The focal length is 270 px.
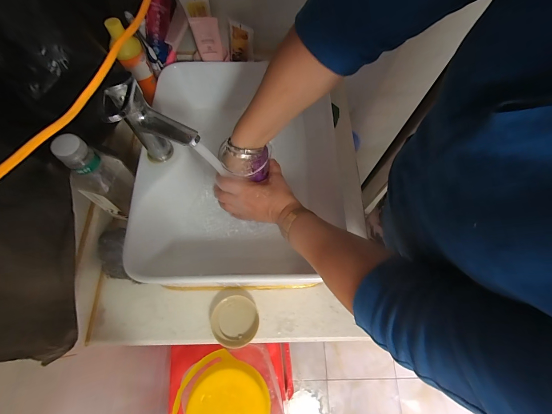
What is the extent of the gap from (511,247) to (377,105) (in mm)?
839

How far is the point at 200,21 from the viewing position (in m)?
0.511

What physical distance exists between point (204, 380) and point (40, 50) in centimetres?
51.0

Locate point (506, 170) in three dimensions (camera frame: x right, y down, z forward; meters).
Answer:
(0.124, -0.020, 0.144)

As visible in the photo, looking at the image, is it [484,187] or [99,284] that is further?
[99,284]

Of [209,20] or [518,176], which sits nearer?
[518,176]

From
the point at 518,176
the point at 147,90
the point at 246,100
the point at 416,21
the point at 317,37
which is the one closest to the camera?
the point at 518,176

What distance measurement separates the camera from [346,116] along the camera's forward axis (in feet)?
2.219

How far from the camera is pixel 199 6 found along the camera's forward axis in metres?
0.524

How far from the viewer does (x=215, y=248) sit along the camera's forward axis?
0.501 metres

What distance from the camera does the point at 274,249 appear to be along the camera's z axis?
19.46 inches

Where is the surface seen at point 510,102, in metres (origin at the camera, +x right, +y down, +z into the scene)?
(0.121, -0.054, 0.138)

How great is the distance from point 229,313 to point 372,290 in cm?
30.5

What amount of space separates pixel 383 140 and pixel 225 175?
0.772 m

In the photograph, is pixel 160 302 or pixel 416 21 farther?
pixel 160 302

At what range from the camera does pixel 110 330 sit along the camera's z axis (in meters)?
0.461

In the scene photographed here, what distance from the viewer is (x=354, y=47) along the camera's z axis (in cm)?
27.3

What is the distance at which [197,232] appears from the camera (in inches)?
19.99

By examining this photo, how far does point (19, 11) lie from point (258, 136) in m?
0.294

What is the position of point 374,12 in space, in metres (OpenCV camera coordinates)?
(0.088, -0.175, 0.239)

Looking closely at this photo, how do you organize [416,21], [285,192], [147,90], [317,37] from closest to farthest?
[416,21]
[317,37]
[285,192]
[147,90]

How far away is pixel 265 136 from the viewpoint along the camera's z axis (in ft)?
1.287

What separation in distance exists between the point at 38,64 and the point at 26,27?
3.8 cm
